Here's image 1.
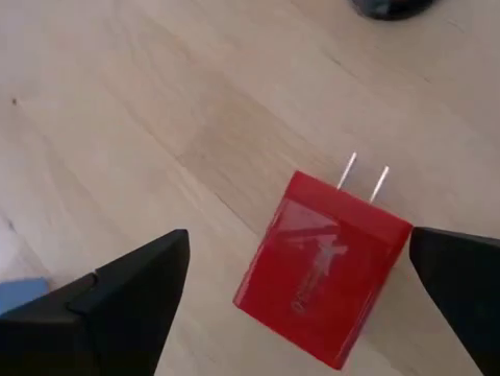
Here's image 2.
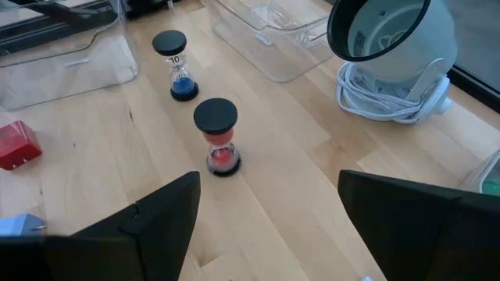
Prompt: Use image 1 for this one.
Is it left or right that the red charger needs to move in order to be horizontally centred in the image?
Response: left

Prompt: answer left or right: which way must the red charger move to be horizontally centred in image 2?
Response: right

